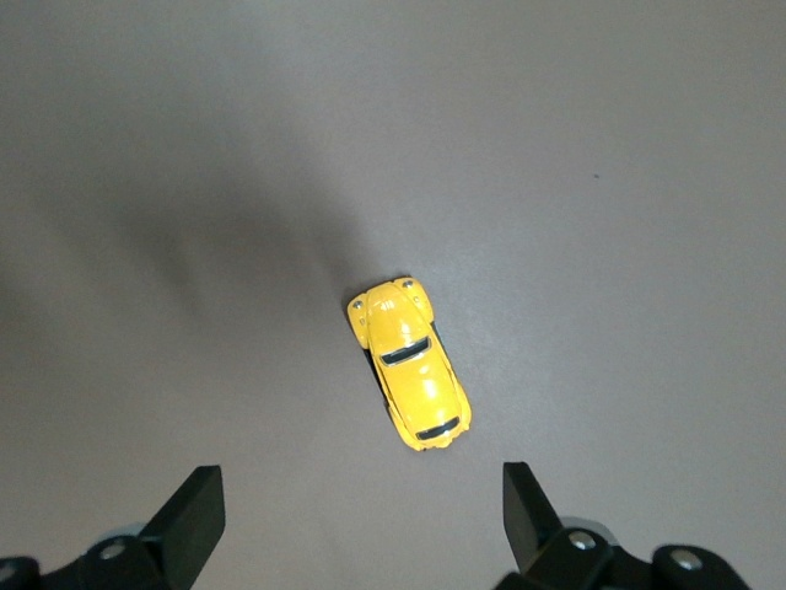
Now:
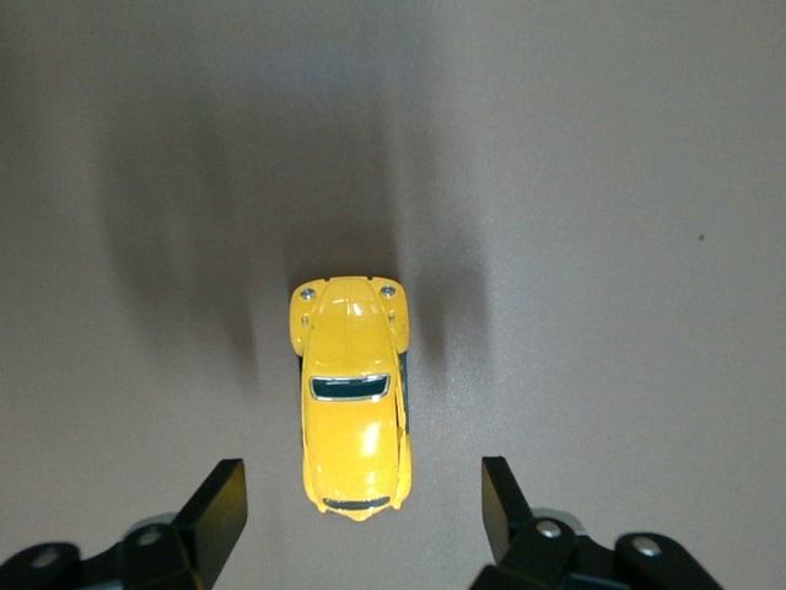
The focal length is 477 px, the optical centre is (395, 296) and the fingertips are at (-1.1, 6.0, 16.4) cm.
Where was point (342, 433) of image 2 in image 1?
[412, 383]
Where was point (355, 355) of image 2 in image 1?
[402, 332]
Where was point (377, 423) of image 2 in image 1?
[432, 370]
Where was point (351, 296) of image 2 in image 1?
[386, 296]
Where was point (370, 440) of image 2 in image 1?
[431, 382]
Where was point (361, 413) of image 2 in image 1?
[420, 366]
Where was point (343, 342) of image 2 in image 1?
[392, 326]
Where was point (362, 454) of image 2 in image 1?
[430, 392]
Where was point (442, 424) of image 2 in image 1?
[476, 363]
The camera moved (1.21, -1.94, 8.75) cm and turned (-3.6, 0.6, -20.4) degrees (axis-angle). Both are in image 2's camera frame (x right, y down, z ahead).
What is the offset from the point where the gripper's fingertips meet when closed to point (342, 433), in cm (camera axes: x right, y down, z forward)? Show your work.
In image 1: (412, 383)
Lens distortion: small
Without the rotation = (412, 383) rotated by (3.6, -0.6, 20.4) degrees = (381, 353)
Disparity in y = 353 − 433 = -80 px
Pixels from centre = 353 − 296 = 57 px
Depth = (focal length × move down − pixels from centre × move ahead) / disparity = (477 × (-1.94) − 57 × 8.75) / (-80) = (-925.38 − 498.75) / (-80) = -1424.13 / (-80) = 17.8 cm
Right of the camera = (x − centre x) × depth / focal length = (342 − 395) × 17.8 / 477 = -2.0 cm
Down from the camera = (y − centre y) × depth / focal length = (433 − 296) × 17.8 / 477 = 5.1 cm
Offset = (right, down, depth) − fingertips = (-2.0, 5.1, 17.8) − (-1.1, 6.0, 16.4) = (-0.9, -0.9, 1.4) cm
Would closing now pinch that exact spot? no
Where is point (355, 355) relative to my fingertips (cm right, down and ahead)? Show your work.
In image 1: (402, 332)
Lens distortion: small
Without the rotation = (402, 332) rotated by (3.6, -0.6, 20.4) degrees = (389, 302)
Disparity in y = 302 − 355 = -53 px
Pixels from centre = 302 − 296 = 6 px
Depth = (focal length × move down − pixels from centre × move ahead) / disparity = (477 × (-1.94) − 6 × 8.75) / (-53) = (-925.38 − 52.5) / (-53) = -977.88 / (-53) = 18.5 cm
Right of the camera = (x − centre x) × depth / focal length = (355 − 395) × 18.5 / 477 = -1.6 cm
Down from the camera = (y − centre y) × depth / focal length = (355 − 296) × 18.5 / 477 = 2.3 cm
Offset = (right, down, depth) − fingertips = (-1.6, 2.3, 18.5) − (-1.1, 6.0, 16.4) = (-0.5, -3.7, 2.1) cm
Would closing now pinch that exact spot? no
